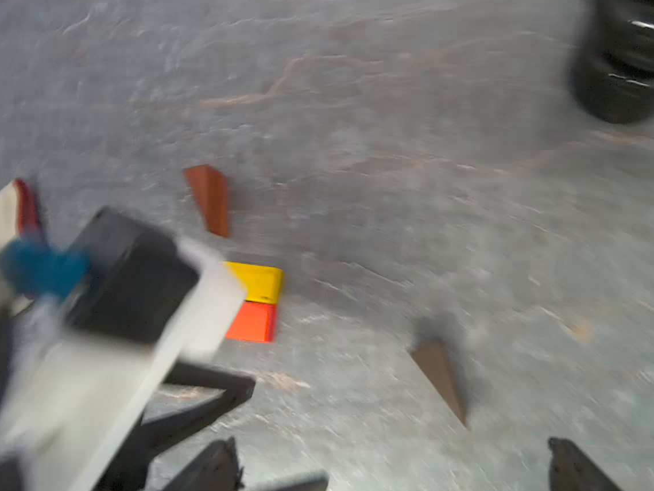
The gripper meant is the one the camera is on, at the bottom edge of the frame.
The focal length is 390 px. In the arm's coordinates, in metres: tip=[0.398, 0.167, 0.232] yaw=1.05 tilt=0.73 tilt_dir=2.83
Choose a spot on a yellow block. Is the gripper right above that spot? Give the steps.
Yellow block: pixel (263, 278)
Spot straight below the gripper: (435, 392)
Error right in the picture ≈ -0.148 m
Error up in the picture ≈ 0.083 m
Picture right, in the arm's axes = (cos(yaw), sin(yaw)) = (cos(1.05), sin(1.05)) = (0.498, 0.867)
Picture up, in the arm's axes = (-sin(yaw), cos(yaw)) = (-0.867, 0.498)
Move = error right · picture right + error up · picture up = -0.148 · (0.498, 0.867) + 0.083 · (-0.867, 0.498) = (-0.146, -0.087) m
Target = tip + move = (0.398, 0.167) + (-0.146, -0.087) = (0.252, 0.080) m
Length of the move = √((-0.146)² + (-0.087)²) = 0.170 m
Lined up (within 0.02 m)? 0.170 ≥ 0.02, so no
